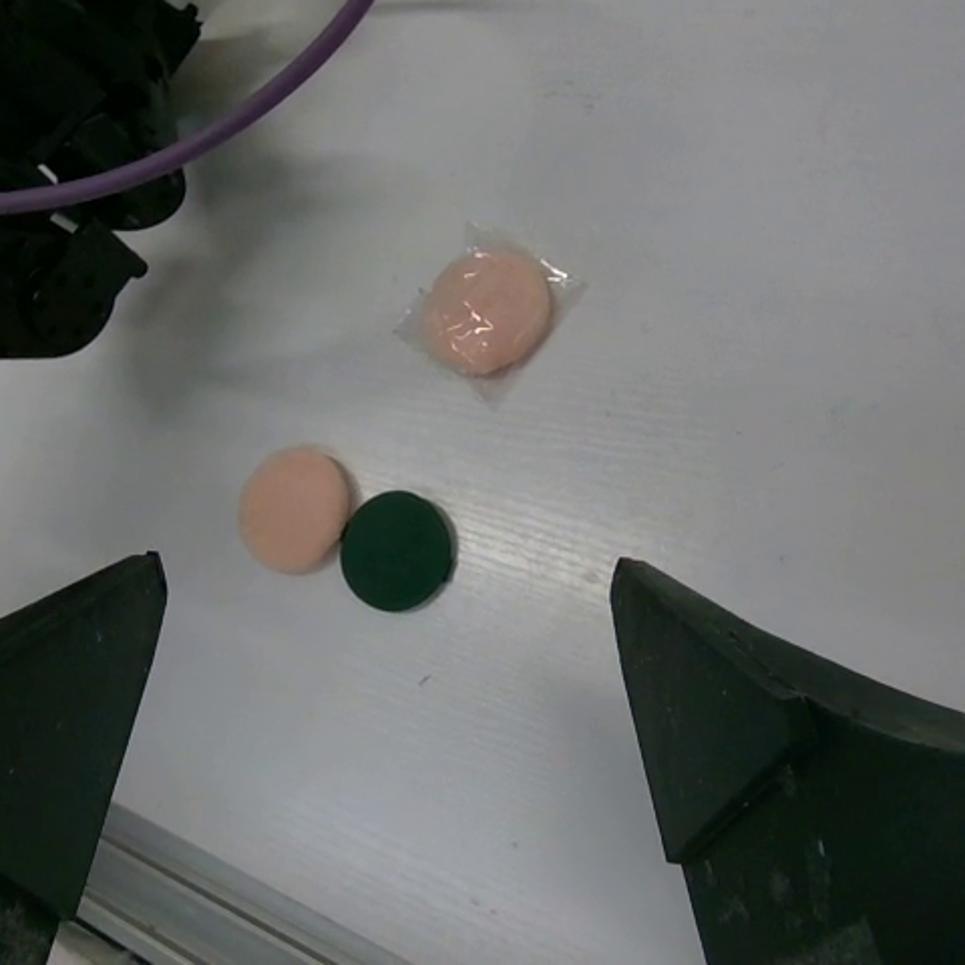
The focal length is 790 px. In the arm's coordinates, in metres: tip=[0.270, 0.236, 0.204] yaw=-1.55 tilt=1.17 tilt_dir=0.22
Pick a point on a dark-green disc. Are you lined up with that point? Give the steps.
Dark-green disc: at (399, 553)
Going straight down, the gripper lands at: (595, 633)
Gap right in the image ≈ -0.081 m
Gap up in the image ≈ 0.035 m
Image right, in the arm's axes = (cos(yaw), sin(yaw)) = (cos(-1.55), sin(-1.55)) = (0.021, -1.000)
Image up, in the arm's axes = (-sin(yaw), cos(yaw)) = (1.000, 0.021)
Move = gap right · image right + gap up · image up = -0.081 · (0.021, -1.000) + 0.035 · (1.000, 0.021) = (0.033, 0.082) m
Goal = tip + move = (0.270, 0.236) + (0.033, 0.082) = (0.303, 0.318) m
Length of the move = √(0.033² + 0.082²) = 0.088 m
Lined up (within 0.02 m)? 0.088 ≥ 0.02, so no
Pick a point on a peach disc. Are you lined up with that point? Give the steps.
Peach disc: at (298, 507)
Going straight down, the gripper lands at: (595, 633)
Gap right in the image ≈ -0.133 m
Gap up in the image ≈ 0.059 m
Image right, in the arm's axes = (cos(yaw), sin(yaw)) = (cos(-1.55), sin(-1.55)) = (0.021, -1.000)
Image up, in the arm's axes = (-sin(yaw), cos(yaw)) = (1.000, 0.021)
Move = gap right · image right + gap up · image up = -0.133 · (0.021, -1.000) + 0.059 · (1.000, 0.021) = (0.056, 0.134) m
Goal = tip + move = (0.270, 0.236) + (0.056, 0.134) = (0.326, 0.370) m
Length of the move = √(0.056² + 0.134²) = 0.145 m
Lined up (within 0.02 m)? 0.145 ≥ 0.02, so no
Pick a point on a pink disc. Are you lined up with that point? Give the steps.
Pink disc: at (485, 310)
Going straight down, the gripper lands at: (595, 633)
Gap right in the image ≈ -0.039 m
Gap up in the image ≈ 0.140 m
Image right, in the arm's axes = (cos(yaw), sin(yaw)) = (cos(-1.55), sin(-1.55)) = (0.021, -1.000)
Image up, in the arm's axes = (-sin(yaw), cos(yaw)) = (1.000, 0.021)
Move = gap right · image right + gap up · image up = -0.039 · (0.021, -1.000) + 0.140 · (1.000, 0.021) = (0.139, 0.042) m
Goal = tip + move = (0.270, 0.236) + (0.139, 0.042) = (0.409, 0.278) m
Length of the move = √(0.139² + 0.042²) = 0.145 m
Lined up (within 0.02 m)? 0.145 ≥ 0.02, so no
